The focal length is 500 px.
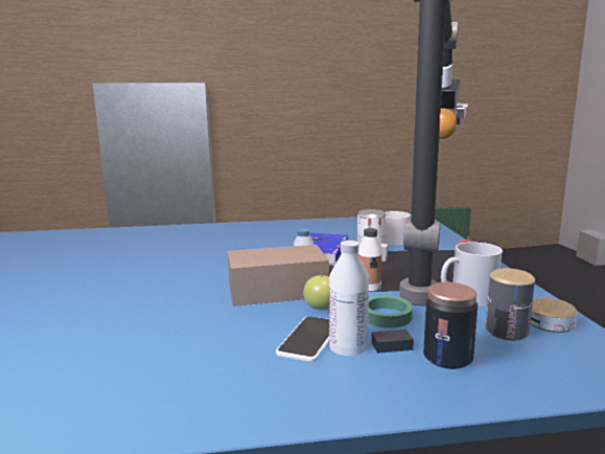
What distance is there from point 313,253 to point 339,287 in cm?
28.7

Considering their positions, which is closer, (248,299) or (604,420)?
(604,420)

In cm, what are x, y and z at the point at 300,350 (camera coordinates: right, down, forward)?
(-0.3, 20.5, 82.9)

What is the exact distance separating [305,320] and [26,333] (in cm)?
51.1

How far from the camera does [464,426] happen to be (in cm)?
65.3

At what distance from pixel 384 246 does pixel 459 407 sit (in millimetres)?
621

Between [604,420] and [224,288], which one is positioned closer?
[604,420]

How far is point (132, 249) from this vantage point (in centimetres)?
141.1

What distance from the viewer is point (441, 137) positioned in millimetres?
1363

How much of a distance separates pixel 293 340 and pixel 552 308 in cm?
48.0

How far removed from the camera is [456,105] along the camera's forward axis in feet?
4.252

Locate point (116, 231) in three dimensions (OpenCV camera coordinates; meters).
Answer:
(-0.587, 0.015, 1.595)

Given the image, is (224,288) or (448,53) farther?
(448,53)

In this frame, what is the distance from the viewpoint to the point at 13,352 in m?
0.861

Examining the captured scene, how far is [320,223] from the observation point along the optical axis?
1.662 metres

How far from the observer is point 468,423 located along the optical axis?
2.148ft

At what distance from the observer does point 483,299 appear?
3.292ft
